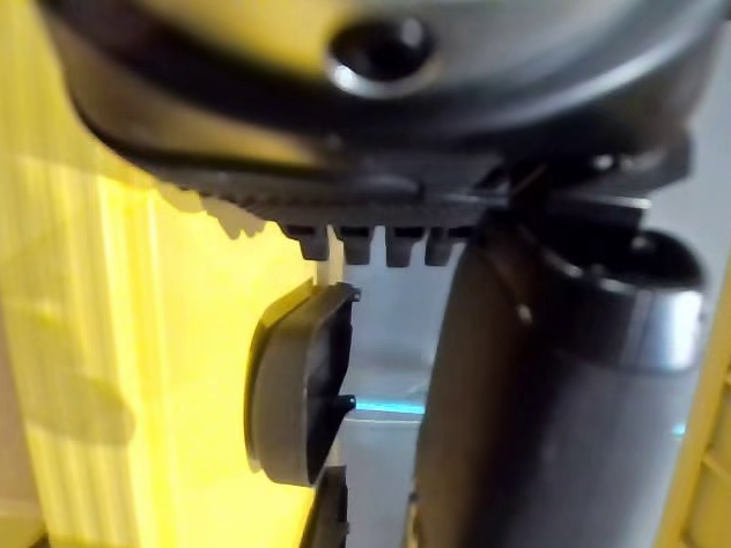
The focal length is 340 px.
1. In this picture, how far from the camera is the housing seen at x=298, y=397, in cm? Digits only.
22.7
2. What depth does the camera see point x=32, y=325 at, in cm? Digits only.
11.2
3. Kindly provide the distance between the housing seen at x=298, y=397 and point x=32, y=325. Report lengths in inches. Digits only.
5.7
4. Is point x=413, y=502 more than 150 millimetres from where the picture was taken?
no
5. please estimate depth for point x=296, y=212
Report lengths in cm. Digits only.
7.3
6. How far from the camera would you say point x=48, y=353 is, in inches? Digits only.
4.5
